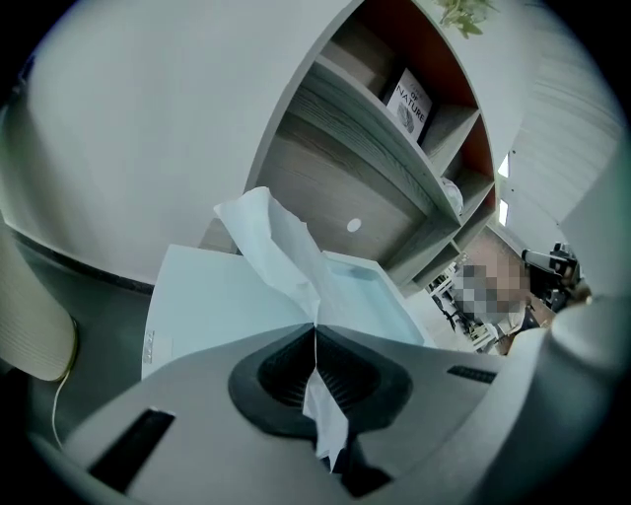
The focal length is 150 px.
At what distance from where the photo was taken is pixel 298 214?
388 millimetres

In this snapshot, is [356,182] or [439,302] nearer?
[356,182]

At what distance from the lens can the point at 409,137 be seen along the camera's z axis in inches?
7.11

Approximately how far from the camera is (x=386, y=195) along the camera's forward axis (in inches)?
16.13

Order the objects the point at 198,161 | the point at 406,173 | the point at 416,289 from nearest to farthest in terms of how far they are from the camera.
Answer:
the point at 198,161 < the point at 406,173 < the point at 416,289

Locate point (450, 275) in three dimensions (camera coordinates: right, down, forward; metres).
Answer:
(2.143, 0.349, 1.865)

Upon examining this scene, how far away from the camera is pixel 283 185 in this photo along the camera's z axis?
32.5cm

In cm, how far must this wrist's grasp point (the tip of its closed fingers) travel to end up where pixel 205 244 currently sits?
29.2

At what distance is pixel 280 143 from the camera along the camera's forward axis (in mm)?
259

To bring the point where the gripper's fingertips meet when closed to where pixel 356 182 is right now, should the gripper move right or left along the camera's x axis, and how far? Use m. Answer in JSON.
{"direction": "right", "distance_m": 0.102}

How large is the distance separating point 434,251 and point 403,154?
1.306 ft

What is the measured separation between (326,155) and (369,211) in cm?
21.8

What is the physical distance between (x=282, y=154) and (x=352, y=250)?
391 millimetres

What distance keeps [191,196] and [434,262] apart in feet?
3.266

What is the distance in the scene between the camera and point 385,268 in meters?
0.656

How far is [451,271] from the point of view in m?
1.851

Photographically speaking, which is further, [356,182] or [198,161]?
[356,182]

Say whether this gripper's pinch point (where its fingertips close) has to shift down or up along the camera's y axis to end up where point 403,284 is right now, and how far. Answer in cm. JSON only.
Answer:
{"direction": "down", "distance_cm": 7.8}

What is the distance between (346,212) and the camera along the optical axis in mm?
420

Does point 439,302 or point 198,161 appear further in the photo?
point 439,302

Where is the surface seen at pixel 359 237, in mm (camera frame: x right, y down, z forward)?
(156, -57, 504)

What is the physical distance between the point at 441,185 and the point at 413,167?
0.256 feet

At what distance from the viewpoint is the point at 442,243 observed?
1.481ft

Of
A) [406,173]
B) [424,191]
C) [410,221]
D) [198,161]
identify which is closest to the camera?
[198,161]

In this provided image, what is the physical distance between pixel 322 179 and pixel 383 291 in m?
0.347

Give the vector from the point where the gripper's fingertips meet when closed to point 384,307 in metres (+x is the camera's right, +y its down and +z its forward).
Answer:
(0.185, 0.096, 0.269)

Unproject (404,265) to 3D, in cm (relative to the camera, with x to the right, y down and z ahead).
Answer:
(38.1, 5.1, 57.3)
